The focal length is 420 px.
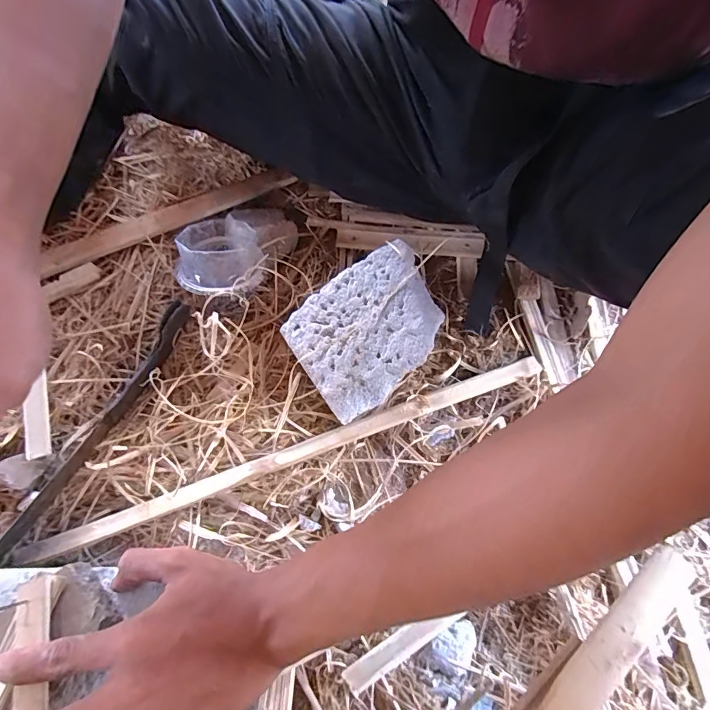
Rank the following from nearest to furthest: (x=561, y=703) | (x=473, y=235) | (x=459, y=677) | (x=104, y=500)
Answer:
(x=561, y=703), (x=459, y=677), (x=104, y=500), (x=473, y=235)

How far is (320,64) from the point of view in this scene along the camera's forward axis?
0.42 m

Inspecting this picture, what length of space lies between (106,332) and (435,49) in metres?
0.42

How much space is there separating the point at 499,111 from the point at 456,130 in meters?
0.04

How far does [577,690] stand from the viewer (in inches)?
8.04

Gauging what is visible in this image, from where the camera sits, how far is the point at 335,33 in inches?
16.85

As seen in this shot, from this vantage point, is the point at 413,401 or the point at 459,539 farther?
the point at 413,401

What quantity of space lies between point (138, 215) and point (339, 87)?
0.891ft

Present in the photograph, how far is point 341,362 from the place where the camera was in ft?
1.29

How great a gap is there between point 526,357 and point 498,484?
0.29 metres

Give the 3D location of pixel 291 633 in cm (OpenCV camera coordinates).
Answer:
(-3.8, 16.9, 23.9)

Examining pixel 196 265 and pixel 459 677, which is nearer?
pixel 459 677

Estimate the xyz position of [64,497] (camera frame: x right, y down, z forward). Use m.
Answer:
(-0.276, 0.138, 0.385)

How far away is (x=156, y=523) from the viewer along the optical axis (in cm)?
38.5

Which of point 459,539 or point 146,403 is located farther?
point 146,403

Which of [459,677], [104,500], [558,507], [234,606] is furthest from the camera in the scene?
[104,500]

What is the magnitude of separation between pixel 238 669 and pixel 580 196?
0.39 meters

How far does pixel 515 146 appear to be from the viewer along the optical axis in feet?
1.18

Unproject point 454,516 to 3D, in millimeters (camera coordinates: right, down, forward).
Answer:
(46, 76, 187)

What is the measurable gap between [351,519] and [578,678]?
215 millimetres

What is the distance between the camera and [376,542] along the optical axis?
222mm

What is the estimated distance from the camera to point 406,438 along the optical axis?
1.421 feet

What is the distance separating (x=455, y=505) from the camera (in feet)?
0.62
